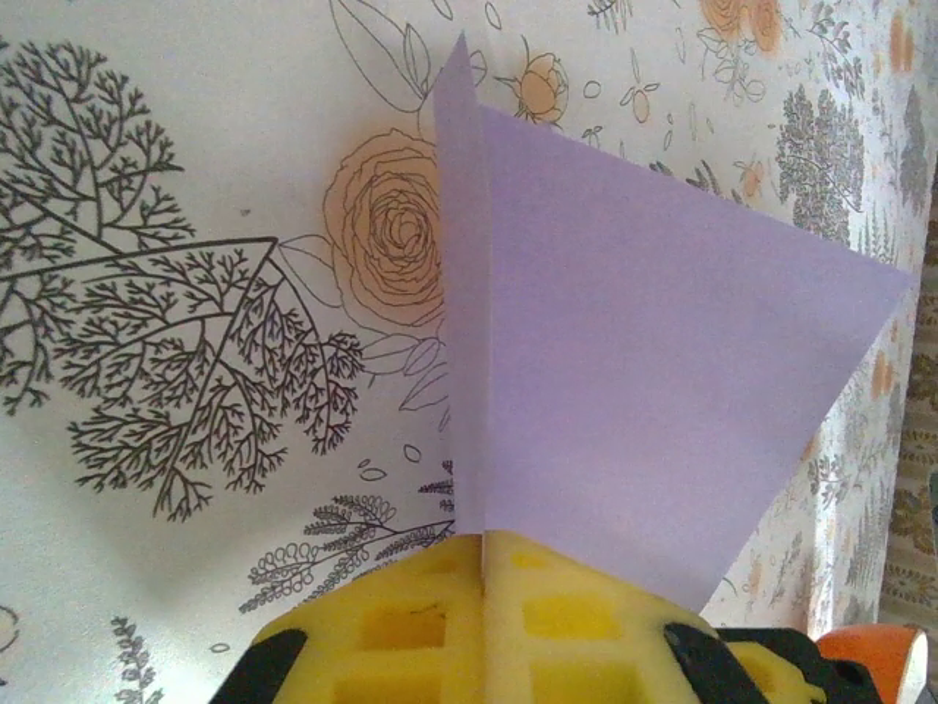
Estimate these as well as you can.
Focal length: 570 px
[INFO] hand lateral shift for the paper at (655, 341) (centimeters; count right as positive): +3.3
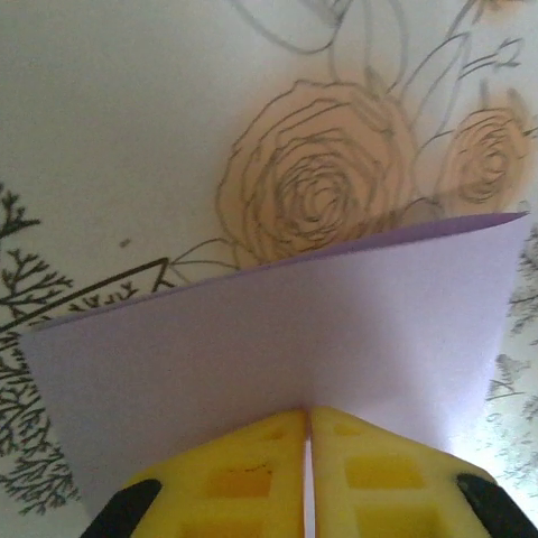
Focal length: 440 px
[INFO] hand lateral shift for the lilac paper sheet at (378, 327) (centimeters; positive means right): +1.5
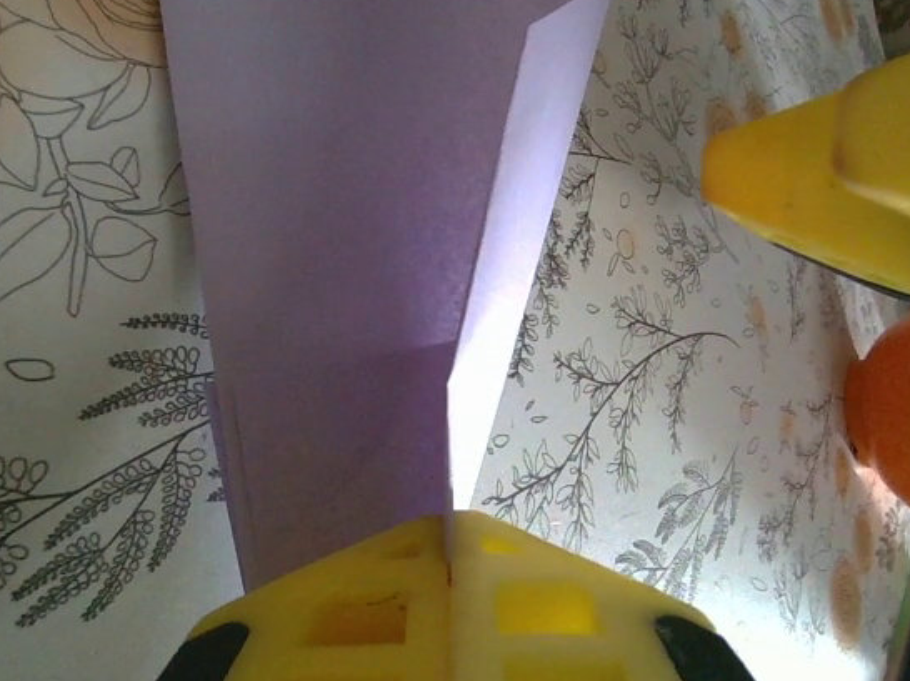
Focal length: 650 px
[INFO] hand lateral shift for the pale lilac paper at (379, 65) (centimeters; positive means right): -1.2
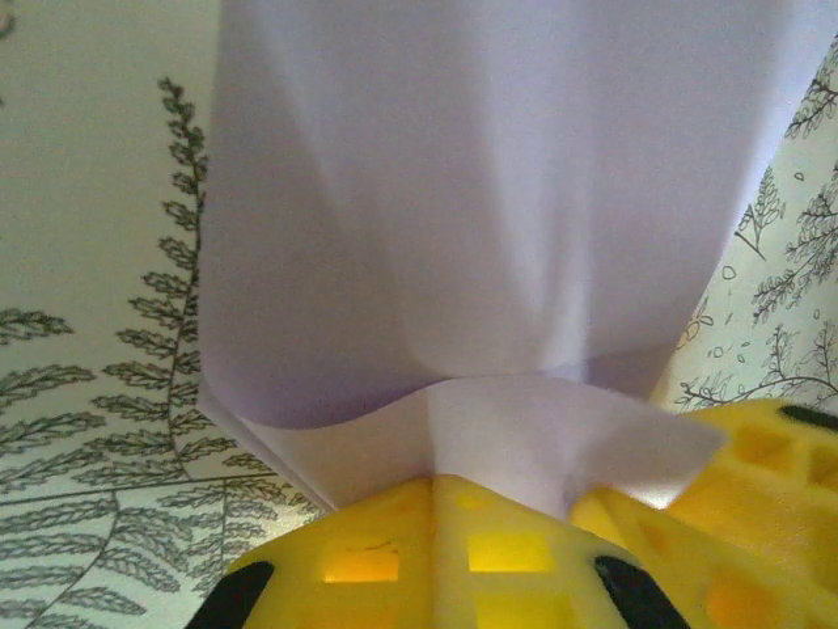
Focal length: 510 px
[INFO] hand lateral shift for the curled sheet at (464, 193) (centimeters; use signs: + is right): +0.4
